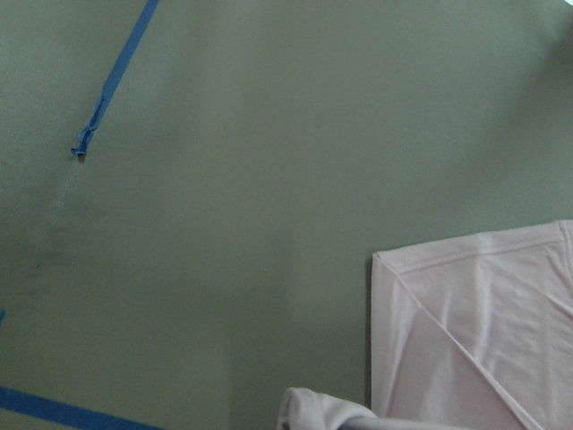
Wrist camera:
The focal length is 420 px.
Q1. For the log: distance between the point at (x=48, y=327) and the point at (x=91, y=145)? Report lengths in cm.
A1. Just about 12.3 cm.

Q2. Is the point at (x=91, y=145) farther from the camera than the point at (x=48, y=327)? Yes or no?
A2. yes

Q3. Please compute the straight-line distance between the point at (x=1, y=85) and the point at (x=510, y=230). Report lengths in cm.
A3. About 37.6 cm.

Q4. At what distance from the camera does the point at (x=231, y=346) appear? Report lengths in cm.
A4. 24.0 cm or so.

